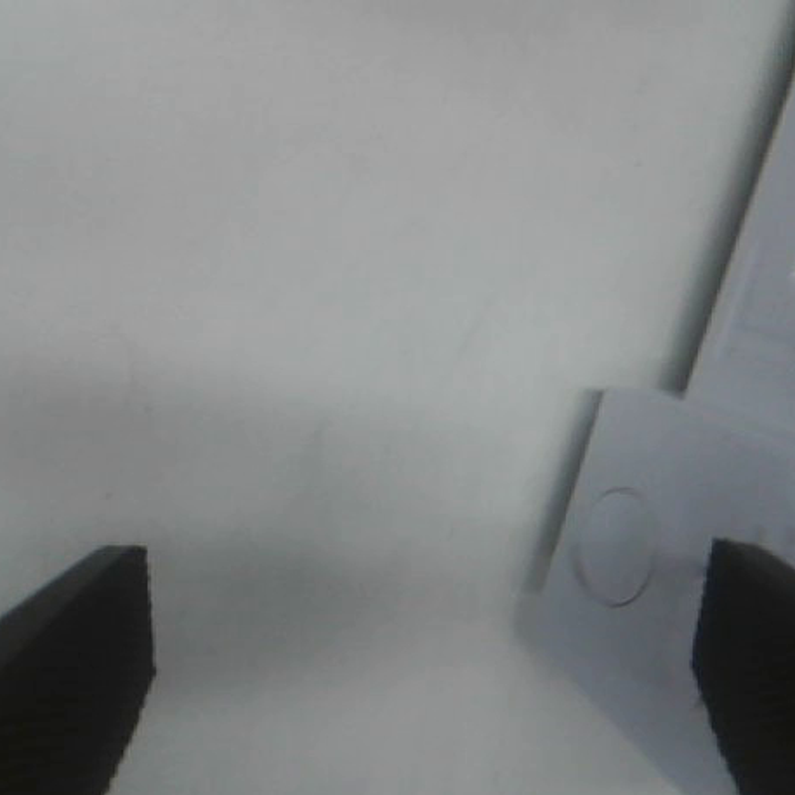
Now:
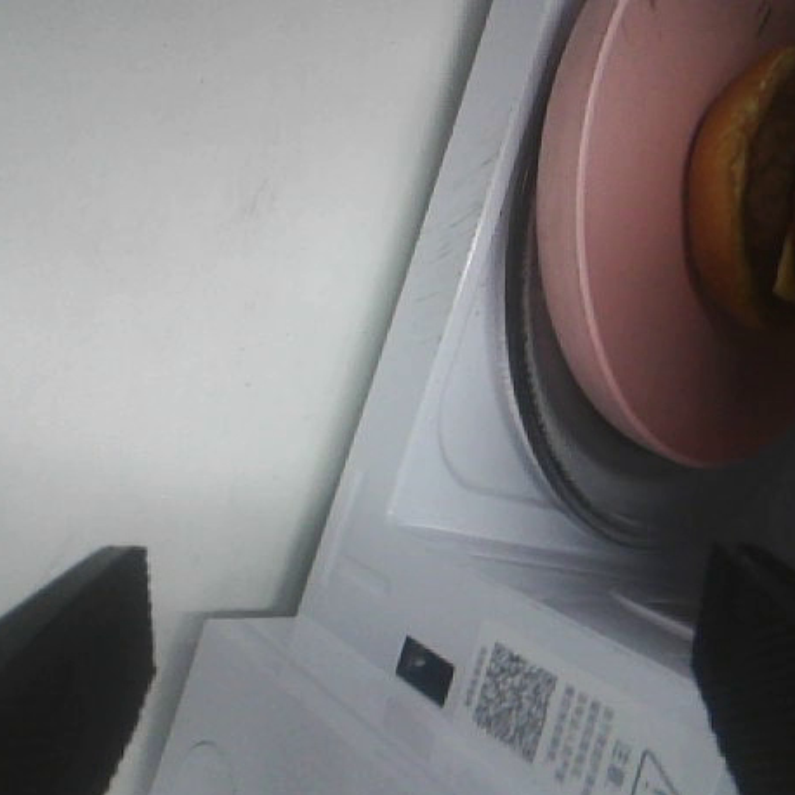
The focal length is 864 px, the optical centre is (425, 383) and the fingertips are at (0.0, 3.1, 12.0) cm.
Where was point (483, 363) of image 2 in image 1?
out of view
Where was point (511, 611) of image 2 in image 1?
out of view
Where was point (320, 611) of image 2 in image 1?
[715, 383]
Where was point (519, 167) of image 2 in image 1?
out of view
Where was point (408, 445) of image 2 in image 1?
out of view
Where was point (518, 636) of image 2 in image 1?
out of view
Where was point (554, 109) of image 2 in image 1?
out of view
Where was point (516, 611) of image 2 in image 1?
out of view
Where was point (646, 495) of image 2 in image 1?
out of view
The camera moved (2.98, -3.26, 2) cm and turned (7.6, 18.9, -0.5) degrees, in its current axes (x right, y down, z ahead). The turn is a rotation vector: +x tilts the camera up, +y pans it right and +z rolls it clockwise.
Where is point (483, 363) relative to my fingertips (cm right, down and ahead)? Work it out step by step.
Same point in image 1: out of view, so can't triangulate
Depth by eye ~ 28.3 cm
Right of the camera = (x - centre x) * depth / focal length = (483 - 425) * 28.3 / 864 = 1.9 cm
Down from the camera = (y - centre y) * depth / focal length = (363 - 383) * 28.3 / 864 = -0.7 cm
Offset = (right, down, depth) - fingertips = (1.9, -0.7, 28.3) - (0.0, 3.1, 12.0) = (1.9, -3.8, 16.3) cm
Between the fingers? no
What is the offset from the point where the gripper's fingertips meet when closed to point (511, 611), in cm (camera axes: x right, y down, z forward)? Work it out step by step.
Same point in image 1: out of view, so can't triangulate
Depth by eye ~ 19.9 cm
Right of the camera = (x - centre x) * depth / focal length = (511 - 425) * 19.9 / 864 = 2.0 cm
Down from the camera = (y - centre y) * depth / focal length = (611 - 383) * 19.9 / 864 = 5.3 cm
Offset = (right, down, depth) - fingertips = (2.0, 5.3, 19.9) - (0.0, 3.1, 12.0) = (2.0, 2.2, 7.9) cm
Between the fingers? no
